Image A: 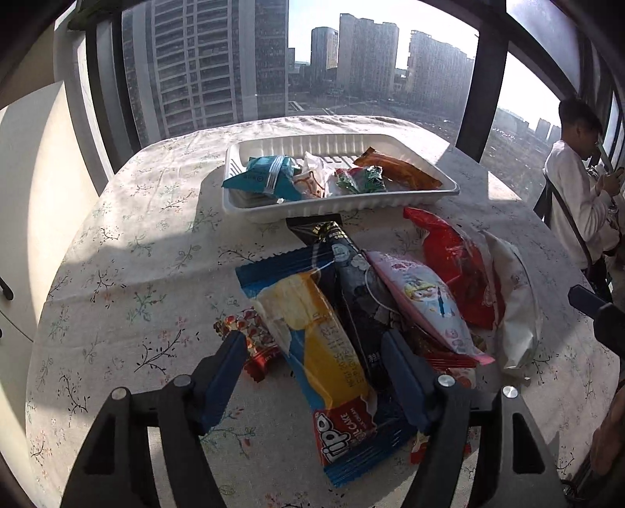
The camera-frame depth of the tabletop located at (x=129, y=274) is 17.1 cm.
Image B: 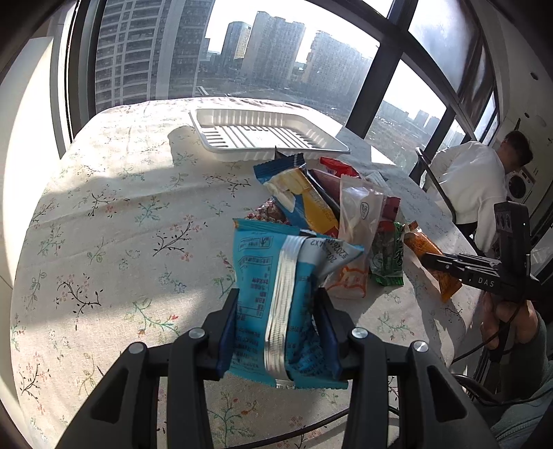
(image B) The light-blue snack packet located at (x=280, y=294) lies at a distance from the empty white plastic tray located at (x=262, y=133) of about 35.5 cm.
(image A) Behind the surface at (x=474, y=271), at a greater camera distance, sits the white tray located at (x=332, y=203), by 6.4 cm.
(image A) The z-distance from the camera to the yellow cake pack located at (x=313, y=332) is 9.8 cm.
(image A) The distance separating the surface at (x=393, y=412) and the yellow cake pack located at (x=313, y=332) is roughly 5.3 cm.
